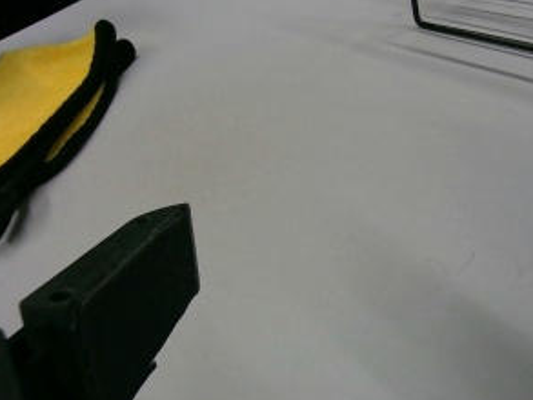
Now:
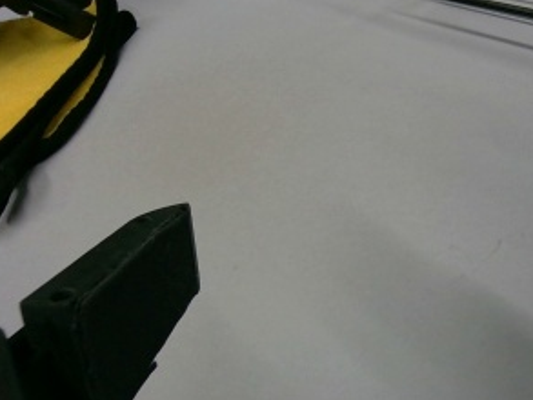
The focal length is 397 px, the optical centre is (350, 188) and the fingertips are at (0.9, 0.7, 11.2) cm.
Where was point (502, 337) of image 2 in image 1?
[481, 344]
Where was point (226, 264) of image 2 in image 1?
[217, 279]
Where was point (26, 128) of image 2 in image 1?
[29, 152]
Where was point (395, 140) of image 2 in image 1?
[379, 160]
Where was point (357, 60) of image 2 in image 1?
[344, 86]
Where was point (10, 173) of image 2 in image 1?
[12, 195]
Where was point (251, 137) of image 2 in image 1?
[244, 158]
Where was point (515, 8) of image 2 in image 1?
[493, 37]
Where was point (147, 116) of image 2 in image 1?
[144, 140]
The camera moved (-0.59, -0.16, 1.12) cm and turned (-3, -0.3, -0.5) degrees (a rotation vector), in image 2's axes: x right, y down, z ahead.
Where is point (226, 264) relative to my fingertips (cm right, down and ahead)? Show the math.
Same point in image 1: (217, 279)
Lens distortion: small
Corrected for the turn = (217, 279) rotated by (3, 0.3, 0.5) degrees = (220, 256)
Disparity in y = 256 − 264 = -8 px, too small to triangulate
Depth by eye ≈ 17.1 cm
Right of the camera = (x − centre x) × depth / focal length = (226 − 350) × 17.1 / 397 = -5.3 cm
Down from the camera = (y − centre y) × depth / focal length = (264 − 188) × 17.1 / 397 = 3.3 cm
From the fingertips = (right, down, depth) − fingertips = (-5.3, 3.3, 17.1) − (0.9, 0.7, 11.2) = (-6.2, 2.6, 5.9) cm
Between the fingers? no
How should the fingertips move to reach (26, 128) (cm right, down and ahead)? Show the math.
Same point in image 1: (29, 152)
Lens distortion: small
Corrected for the turn = (29, 152) rotated by (3, 0.3, 0.5) degrees = (31, 128)
Disparity in x = 31 − 26 = 5 px, too small to triangulate
Depth by eye ≈ 25.4 cm
Right of the camera ≈ -21.0 cm
Down from the camera ≈ -3.9 cm
From the fingertips = (right, down, depth) − fingertips = (-21.0, -3.9, 25.4) − (0.9, 0.7, 11.2) = (-21.9, -4.6, 14.2) cm
Between the fingers? no
